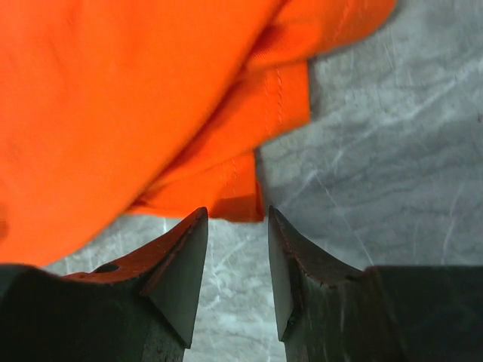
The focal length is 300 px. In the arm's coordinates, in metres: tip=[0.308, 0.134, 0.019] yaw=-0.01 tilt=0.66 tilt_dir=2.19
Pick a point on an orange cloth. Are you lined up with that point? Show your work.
Orange cloth: at (139, 105)
Spot straight below the gripper: (240, 212)
Error right in the picture ≈ -0.041 m
Error up in the picture ≈ 0.055 m
Picture right, in the arm's axes = (cos(yaw), sin(yaw)) = (cos(-0.01), sin(-0.01)) = (1.000, -0.010)
Picture up, in the arm's axes = (-sin(yaw), cos(yaw)) = (0.010, 1.000)
Move = error right × picture right + error up × picture up = -0.041 × (1.000, -0.010) + 0.055 × (0.010, 1.000) = (-0.040, 0.055) m
Goal = tip + move = (0.308, 0.134) + (-0.040, 0.055) = (0.268, 0.189) m
Distance to move = √((-0.040)² + 0.055²) = 0.068 m
Lined up (within 0.02 m)? 0.068 ≥ 0.02, so no
